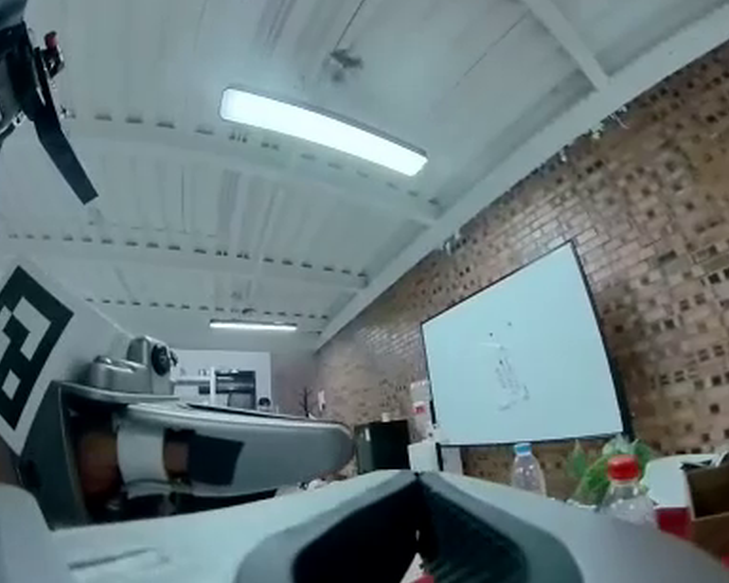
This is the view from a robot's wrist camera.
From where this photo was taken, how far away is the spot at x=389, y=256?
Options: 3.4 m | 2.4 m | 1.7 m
3.4 m
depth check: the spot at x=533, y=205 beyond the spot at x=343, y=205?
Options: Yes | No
No
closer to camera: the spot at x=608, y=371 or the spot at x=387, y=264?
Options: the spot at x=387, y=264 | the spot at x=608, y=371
the spot at x=608, y=371
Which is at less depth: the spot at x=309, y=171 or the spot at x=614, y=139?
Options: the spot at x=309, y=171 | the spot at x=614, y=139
the spot at x=614, y=139
